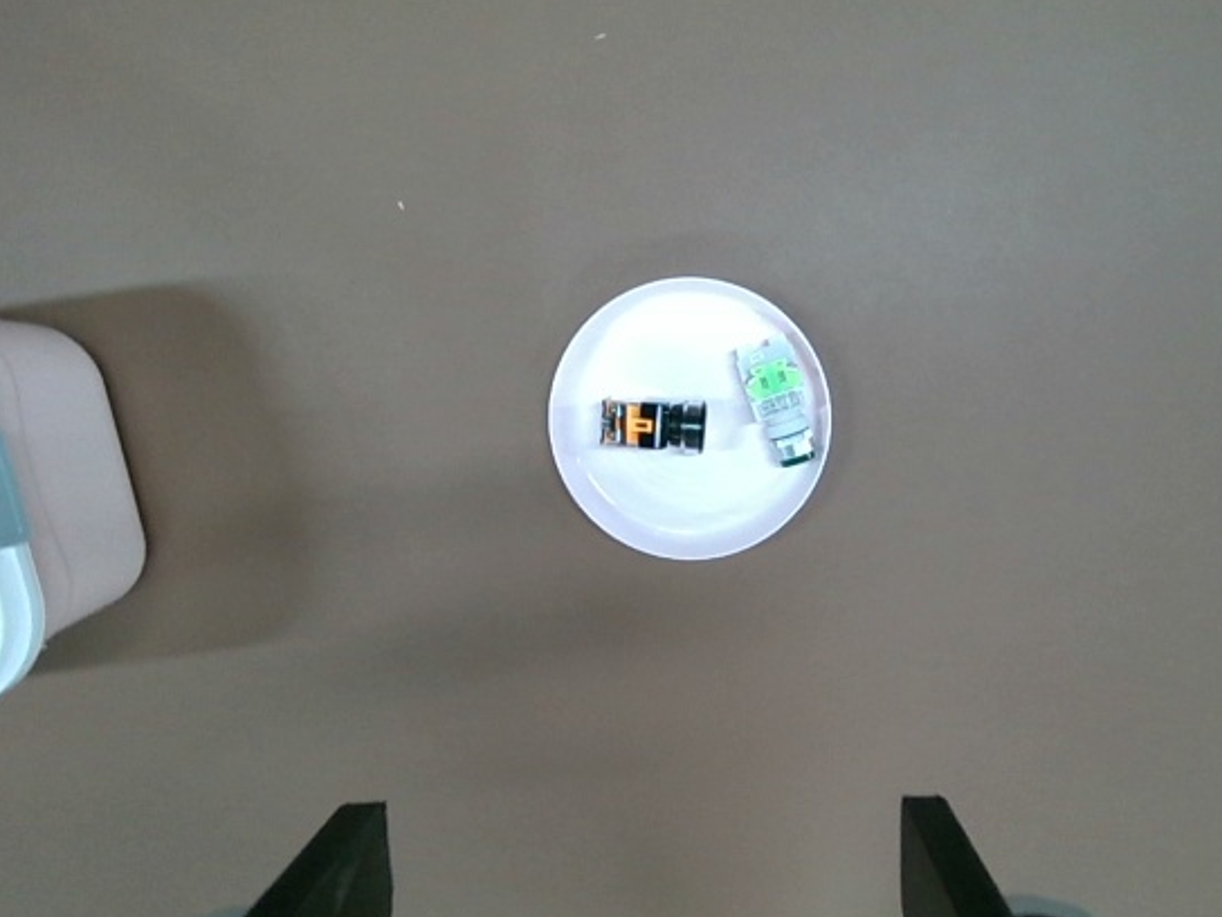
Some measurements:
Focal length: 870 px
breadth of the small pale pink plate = 184 millimeters
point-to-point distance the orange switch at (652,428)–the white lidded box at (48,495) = 354 millimeters
